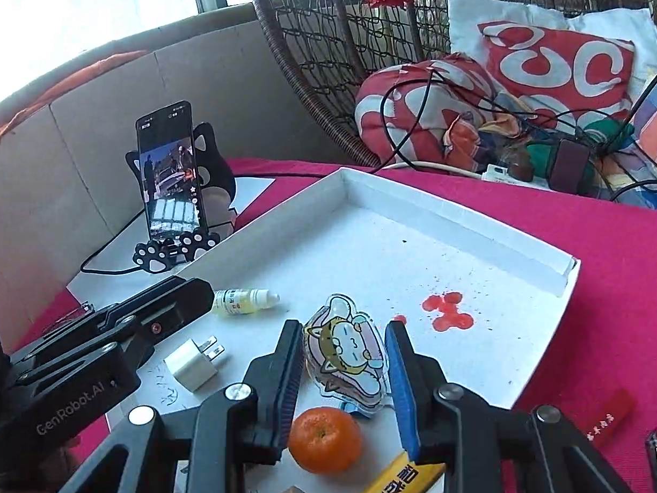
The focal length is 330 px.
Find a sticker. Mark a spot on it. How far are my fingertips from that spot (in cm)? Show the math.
Where the fingertips would meet: at (346, 333), depth ≈ 12.9 cm
Sticker: at (345, 353), depth ≈ 11.3 cm
Ahead = object depth - fingertip depth = 11.3 - 12.9 = -1.6 cm
Right of the fingertips ≈ 0.0 cm
Down from the fingertips ≈ 0.3 cm
Straight-line distance = √(ahead² + right² + down²) = √((-1.6)² + 0.0² + 0.3²) = 1.6 cm
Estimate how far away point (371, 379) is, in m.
0.110
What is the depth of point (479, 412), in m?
0.067
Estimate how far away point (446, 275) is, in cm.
25.7
